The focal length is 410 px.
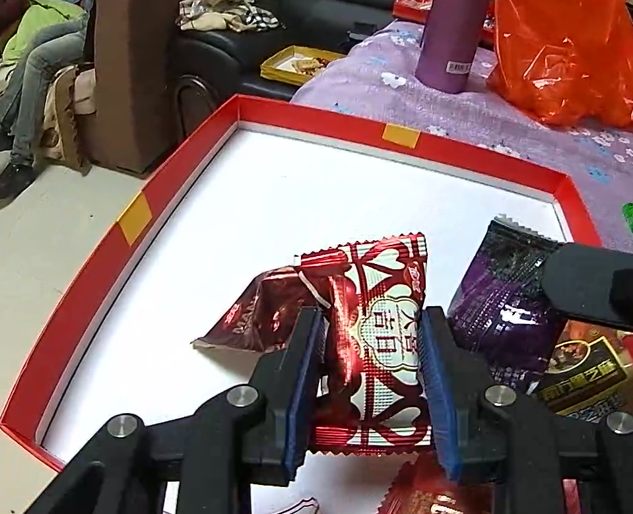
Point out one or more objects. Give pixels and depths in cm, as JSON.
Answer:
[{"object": "orange plastic bag", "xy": [568, 37], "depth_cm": 35.5}, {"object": "flat dark purple packet", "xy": [507, 306], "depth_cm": 11.2}, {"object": "red-rimmed white tray", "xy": [323, 128], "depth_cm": 28.4}, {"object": "dark red packet", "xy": [251, 315], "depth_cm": 15.8}]

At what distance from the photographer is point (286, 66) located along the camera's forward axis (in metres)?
1.179

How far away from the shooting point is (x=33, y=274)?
1104 mm

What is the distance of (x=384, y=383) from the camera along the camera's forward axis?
0.338 feet

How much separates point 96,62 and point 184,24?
0.334 m

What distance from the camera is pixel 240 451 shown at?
0.070 meters

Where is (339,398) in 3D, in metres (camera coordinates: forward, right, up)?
(0.103, 0.005, -0.038)

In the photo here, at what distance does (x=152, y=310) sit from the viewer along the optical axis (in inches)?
7.21

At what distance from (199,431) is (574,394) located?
13.0cm

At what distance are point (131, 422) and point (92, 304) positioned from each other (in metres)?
0.113

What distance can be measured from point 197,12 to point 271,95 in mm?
401

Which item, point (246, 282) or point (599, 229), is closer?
point (246, 282)

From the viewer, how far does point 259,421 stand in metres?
0.079

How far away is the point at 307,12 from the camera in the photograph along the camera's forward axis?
4.566 ft

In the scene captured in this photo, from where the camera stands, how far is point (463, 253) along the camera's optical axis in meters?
0.231

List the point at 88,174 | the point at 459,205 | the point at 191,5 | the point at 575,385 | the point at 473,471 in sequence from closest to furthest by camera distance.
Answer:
the point at 473,471, the point at 575,385, the point at 459,205, the point at 191,5, the point at 88,174

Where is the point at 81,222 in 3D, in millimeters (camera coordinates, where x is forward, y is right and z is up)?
(1270, -840, 98)

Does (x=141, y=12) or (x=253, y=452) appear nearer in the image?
(x=253, y=452)
